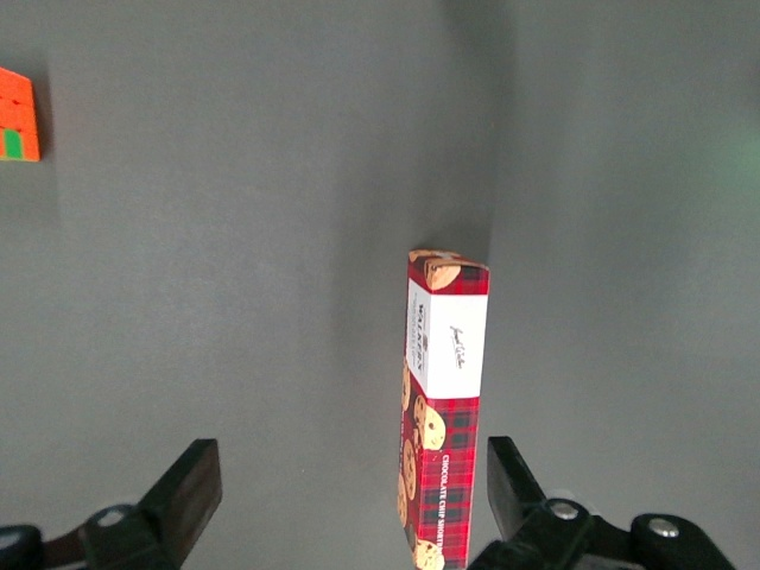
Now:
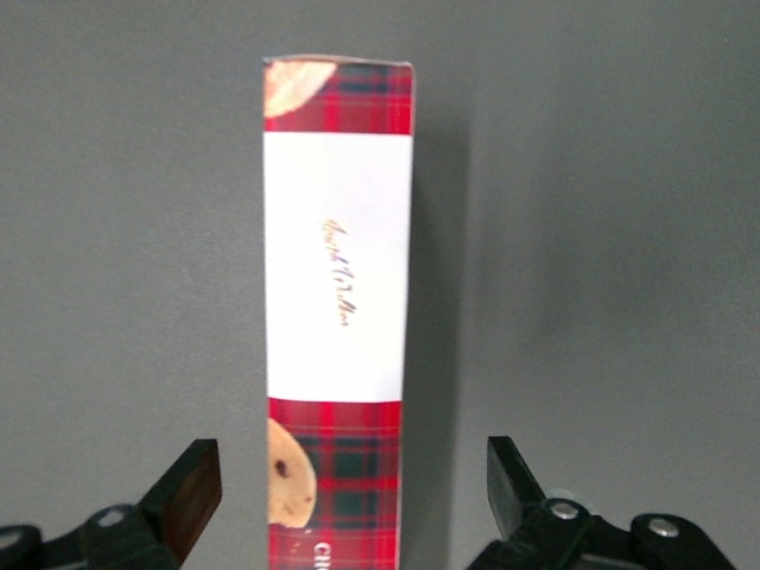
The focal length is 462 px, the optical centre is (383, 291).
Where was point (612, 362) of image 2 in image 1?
[552, 367]
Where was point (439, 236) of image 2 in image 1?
hidden
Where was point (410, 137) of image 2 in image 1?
[487, 295]
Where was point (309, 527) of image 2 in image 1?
[441, 449]
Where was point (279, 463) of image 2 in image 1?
[430, 424]
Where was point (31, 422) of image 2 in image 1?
[246, 414]
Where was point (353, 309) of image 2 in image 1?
[464, 362]
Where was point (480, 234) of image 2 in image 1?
[490, 306]
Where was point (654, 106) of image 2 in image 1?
[575, 242]
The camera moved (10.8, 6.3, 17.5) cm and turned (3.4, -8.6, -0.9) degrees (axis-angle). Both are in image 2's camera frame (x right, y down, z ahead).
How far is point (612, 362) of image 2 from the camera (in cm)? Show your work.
In image 1: (552, 367)
Lens distortion: small
Corrected for the turn = (552, 367) rotated by (-3.4, 8.6, 0.9) degrees = (637, 405)
Parallax in y = 405 - 362 = 43 px
Pixels from centre = 405 - 291 = 114 px
Depth = (focal length * move down - pixels from centre * move ahead) / parallax = (462 * 6.3 - 114 * 17.5) / 43 = (2910.6 - 1995) / 43 = 915.6 / 43 = 21.3 cm
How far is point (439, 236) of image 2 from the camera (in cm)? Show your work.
In image 1: hidden, so can't triangulate
Estimated depth ≈ 20.4 cm
